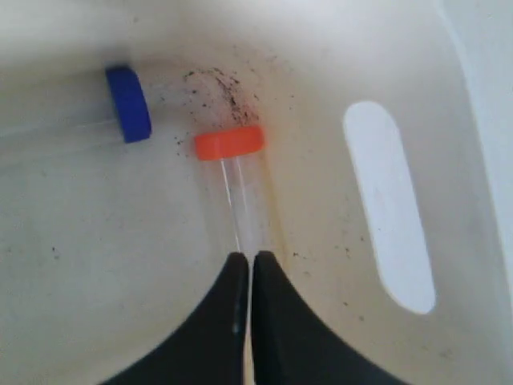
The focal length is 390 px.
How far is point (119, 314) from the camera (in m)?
0.21
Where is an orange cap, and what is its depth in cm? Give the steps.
Location: (239, 140)
Endpoints: (195, 150), (263, 136)
Apparent size = √((263 − 195)² + (150 − 136)²) = 69 px
True size ≈ 3.7 cm
Distance = focal length × true size ÷ apparent size = 390 × 3.7 ÷ 69 = 20.9 cm
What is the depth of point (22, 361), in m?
0.19
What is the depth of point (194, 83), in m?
0.21
